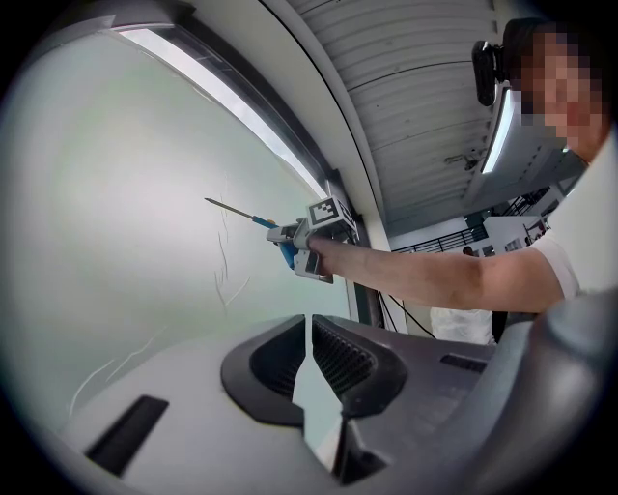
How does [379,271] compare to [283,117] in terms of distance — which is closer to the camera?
[379,271]

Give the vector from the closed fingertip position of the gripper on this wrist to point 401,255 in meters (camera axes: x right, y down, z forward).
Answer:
(0.149, -0.035, 0.107)

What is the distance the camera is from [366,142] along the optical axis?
3.734 feet

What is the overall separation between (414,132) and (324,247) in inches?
72.99

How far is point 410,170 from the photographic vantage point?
159.7 centimetres

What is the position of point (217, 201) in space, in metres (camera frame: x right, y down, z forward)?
(-0.207, -0.101, 0.304)

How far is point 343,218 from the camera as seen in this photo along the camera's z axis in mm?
253

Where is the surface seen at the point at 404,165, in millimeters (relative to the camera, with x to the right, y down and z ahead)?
(1256, -1016, 1538)

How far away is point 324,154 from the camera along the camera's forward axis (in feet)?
3.822

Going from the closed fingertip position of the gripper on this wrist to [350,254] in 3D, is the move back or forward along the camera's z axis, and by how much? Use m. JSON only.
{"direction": "forward", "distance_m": 0.143}

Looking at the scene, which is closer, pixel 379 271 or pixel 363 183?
pixel 379 271

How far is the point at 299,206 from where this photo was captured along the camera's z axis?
0.652 m

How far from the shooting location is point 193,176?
0.846ft

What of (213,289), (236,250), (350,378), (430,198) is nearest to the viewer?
(350,378)

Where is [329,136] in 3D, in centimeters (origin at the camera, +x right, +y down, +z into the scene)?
(18.9, -86.9, 101.1)

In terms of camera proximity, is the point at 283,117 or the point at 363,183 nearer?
the point at 283,117

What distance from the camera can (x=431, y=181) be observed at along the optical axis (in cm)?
173.4

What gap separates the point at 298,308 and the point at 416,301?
348 millimetres

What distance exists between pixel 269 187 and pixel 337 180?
100.0cm

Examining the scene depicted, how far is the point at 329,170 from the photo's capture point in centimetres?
131.1

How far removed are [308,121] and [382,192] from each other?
64.12 inches

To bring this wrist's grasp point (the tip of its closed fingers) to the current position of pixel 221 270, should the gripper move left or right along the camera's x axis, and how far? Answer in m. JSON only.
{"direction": "left", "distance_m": 0.183}

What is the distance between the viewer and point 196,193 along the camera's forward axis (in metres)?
0.260

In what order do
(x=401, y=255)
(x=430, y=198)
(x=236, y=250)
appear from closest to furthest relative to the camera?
(x=401, y=255) → (x=236, y=250) → (x=430, y=198)

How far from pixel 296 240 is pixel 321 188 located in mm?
1125

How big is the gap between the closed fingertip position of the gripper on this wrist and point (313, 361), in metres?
0.480

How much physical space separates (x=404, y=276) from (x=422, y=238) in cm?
351.7
